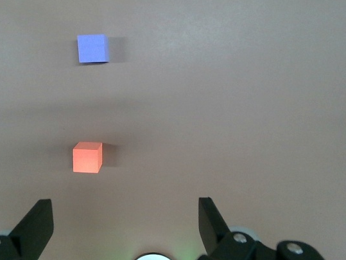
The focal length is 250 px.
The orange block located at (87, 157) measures 78 mm across.
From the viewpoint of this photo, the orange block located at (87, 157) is 603 mm away.
